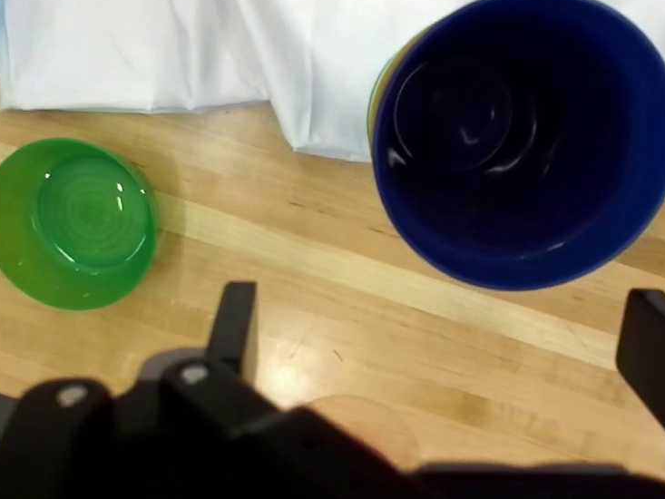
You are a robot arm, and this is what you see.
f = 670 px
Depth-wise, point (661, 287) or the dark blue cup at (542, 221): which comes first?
The dark blue cup at (542, 221).
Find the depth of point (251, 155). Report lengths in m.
0.473 m.
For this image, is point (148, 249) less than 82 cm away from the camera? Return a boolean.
True
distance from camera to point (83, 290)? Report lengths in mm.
482 mm.
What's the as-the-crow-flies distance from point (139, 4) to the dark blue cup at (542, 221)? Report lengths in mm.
329 mm.
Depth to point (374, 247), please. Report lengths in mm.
488 mm.
